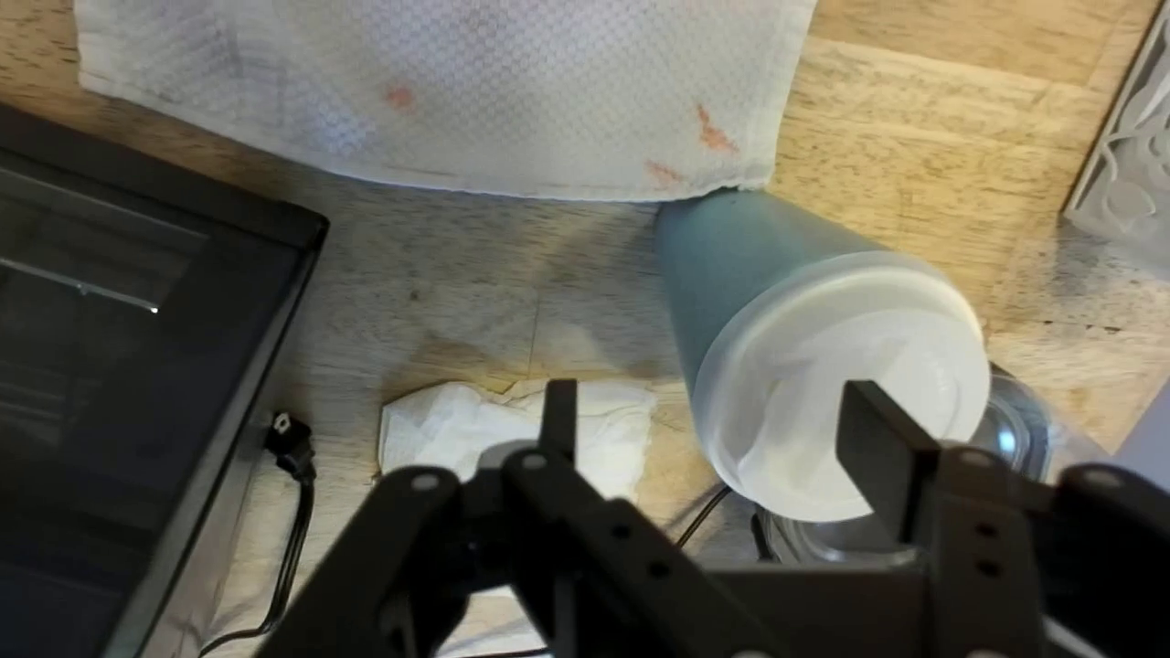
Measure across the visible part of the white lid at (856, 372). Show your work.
Physical size ~ 8.5 cm
Edges: (719, 473), (961, 296)
Size in pixels = sqrt((961 - 719)**2 + (473 - 296)**2) = 300 px
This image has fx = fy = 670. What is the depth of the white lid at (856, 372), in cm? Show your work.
Depth = focal length * physical size / size in pixels = 670 * 8.5 / 300 = 19.0 cm
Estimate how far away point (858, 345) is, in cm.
18.4
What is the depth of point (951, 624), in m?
0.075
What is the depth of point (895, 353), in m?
0.186
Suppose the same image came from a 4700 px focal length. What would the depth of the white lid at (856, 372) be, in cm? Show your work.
Depth = focal length * physical size / size in pixels = 4700 * 8.5 / 300 = 133.2 cm
